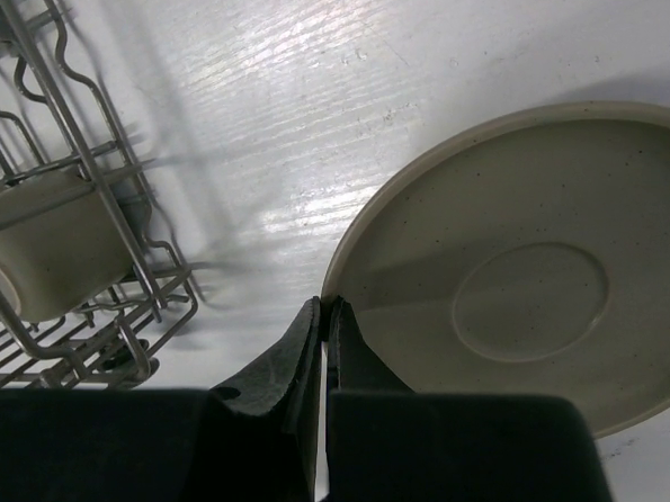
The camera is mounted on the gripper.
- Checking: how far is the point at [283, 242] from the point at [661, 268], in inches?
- roughly 5.9 in
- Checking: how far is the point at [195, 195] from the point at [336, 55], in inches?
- roughly 3.8 in
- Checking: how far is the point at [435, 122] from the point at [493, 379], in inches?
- roughly 4.3 in
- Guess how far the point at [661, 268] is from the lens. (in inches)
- roughly 5.8 in
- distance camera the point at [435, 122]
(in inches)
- roughly 6.3 in
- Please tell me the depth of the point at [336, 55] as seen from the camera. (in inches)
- roughly 6.4 in
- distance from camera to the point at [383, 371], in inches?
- roughly 3.4 in
